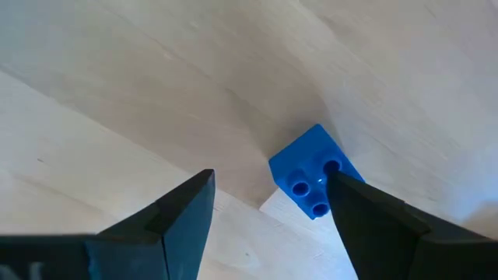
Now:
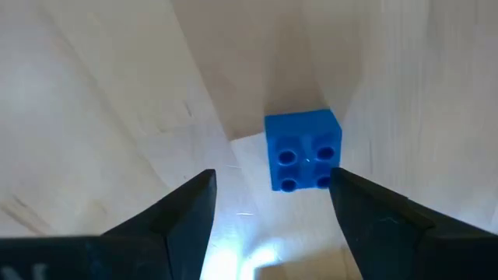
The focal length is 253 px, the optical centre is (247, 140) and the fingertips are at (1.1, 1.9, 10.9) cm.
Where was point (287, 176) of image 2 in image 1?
[314, 203]
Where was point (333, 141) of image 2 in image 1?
[332, 152]
